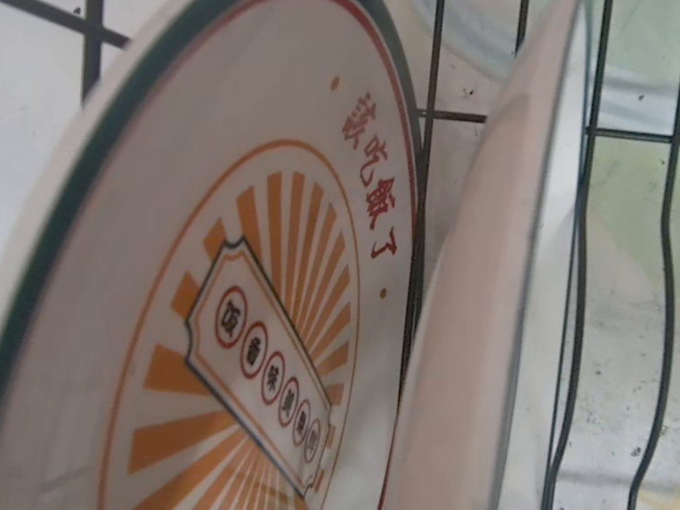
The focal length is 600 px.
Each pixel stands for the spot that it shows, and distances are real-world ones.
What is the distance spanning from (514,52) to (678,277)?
94mm

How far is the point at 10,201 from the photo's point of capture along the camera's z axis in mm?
244

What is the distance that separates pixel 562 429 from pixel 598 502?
0.029 m

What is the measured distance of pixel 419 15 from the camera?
0.207 meters

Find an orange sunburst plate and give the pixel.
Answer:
(215, 372)

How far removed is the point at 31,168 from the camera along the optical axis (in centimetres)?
24.1

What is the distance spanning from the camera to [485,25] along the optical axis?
20.3 cm

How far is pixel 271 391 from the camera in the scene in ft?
0.413

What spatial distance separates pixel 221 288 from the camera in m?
0.105

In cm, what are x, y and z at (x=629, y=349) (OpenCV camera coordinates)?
(10.4, 3.1, 20.6)

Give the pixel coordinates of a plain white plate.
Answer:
[491,326]

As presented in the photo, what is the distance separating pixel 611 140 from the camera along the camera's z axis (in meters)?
0.199

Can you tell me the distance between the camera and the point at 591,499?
0.214 metres

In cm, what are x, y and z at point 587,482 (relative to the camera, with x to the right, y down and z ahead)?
(9.2, 7.8, 21.4)
